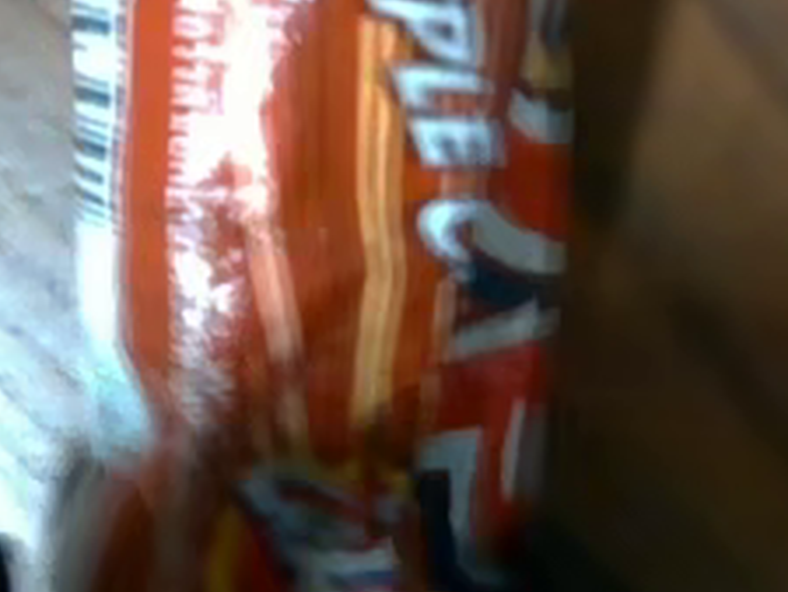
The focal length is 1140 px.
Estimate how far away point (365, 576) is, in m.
0.074
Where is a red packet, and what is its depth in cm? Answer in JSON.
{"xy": [323, 110], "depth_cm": 7.1}
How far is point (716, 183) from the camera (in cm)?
9.0
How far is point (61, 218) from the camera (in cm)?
9.8
